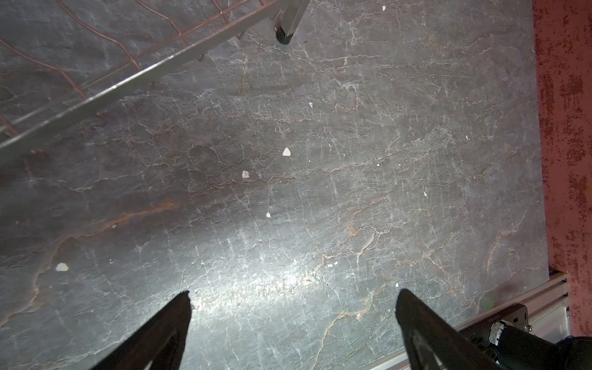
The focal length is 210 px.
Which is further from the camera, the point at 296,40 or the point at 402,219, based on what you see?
the point at 402,219

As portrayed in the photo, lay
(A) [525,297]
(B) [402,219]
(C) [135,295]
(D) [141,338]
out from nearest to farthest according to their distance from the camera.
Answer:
(D) [141,338]
(C) [135,295]
(B) [402,219]
(A) [525,297]

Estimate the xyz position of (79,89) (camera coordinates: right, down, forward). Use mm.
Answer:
(-159, -65, 154)

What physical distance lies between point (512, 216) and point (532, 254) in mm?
101

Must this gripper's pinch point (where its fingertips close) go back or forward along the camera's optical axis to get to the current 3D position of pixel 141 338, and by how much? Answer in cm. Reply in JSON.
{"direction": "back", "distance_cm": 2.6}

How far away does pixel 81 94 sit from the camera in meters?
0.154

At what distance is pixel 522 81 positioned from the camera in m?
0.431

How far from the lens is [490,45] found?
38.6 centimetres

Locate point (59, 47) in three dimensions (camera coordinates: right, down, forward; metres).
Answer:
(-0.170, -0.092, 0.150)

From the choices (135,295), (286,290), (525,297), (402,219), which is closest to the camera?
(135,295)

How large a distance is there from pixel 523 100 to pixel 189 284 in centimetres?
66.3

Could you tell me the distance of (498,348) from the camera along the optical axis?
0.304 m

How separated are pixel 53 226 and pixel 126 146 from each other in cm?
6.9

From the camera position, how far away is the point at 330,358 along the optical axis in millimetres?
227

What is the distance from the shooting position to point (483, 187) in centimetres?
35.9

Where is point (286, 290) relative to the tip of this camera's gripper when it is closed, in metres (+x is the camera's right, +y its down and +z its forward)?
(-0.006, 0.050, 0.117)

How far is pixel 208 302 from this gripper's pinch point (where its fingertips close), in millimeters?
124

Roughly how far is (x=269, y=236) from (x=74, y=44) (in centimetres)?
20.7

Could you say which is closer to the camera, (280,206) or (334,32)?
(280,206)

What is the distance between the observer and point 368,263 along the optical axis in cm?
25.3

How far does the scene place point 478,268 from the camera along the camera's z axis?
13.52 inches

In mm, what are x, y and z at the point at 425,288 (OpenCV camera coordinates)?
(185, 137, 291)

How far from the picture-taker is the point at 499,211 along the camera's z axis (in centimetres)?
37.7

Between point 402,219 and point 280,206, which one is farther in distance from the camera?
point 402,219

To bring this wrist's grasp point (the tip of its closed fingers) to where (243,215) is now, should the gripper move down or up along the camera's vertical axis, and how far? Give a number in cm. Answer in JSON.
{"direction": "up", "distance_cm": 2.3}

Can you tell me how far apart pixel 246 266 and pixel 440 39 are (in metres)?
0.420

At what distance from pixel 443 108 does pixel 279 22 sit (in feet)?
0.897
